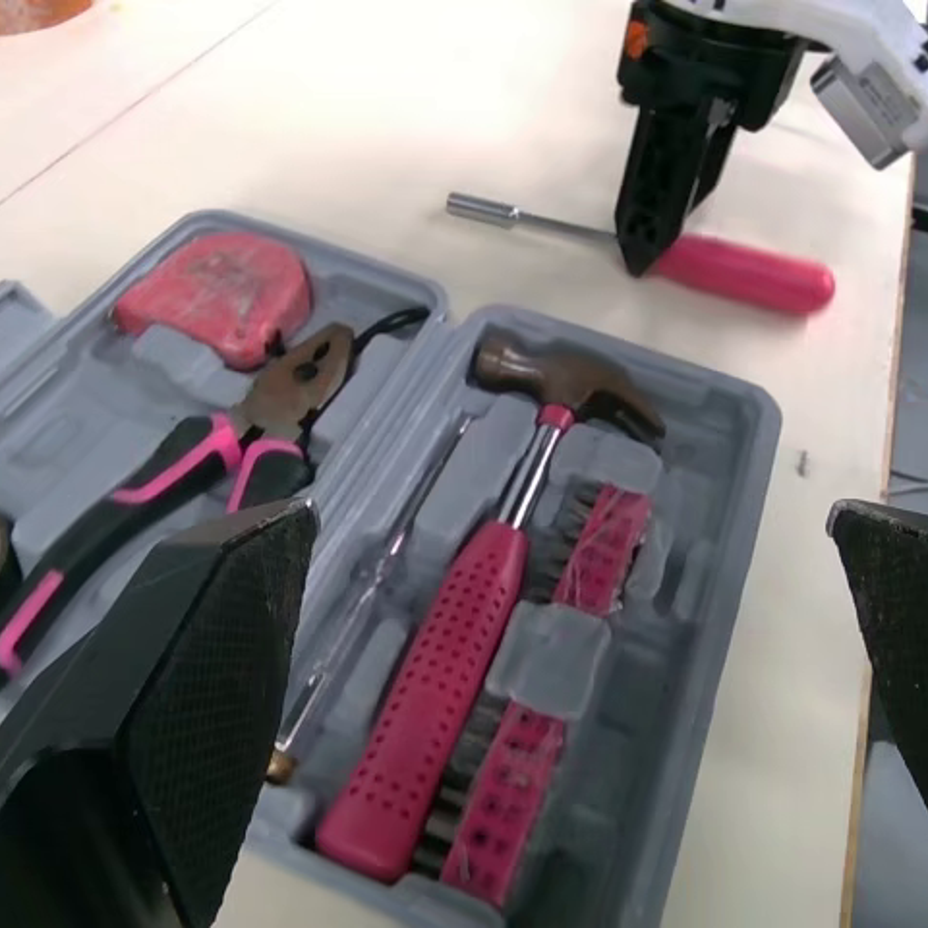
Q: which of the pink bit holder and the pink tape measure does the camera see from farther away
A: pink tape measure
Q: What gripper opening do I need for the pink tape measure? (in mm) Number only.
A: 62
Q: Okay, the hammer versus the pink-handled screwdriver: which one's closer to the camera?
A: hammer
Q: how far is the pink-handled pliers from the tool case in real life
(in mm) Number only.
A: 175
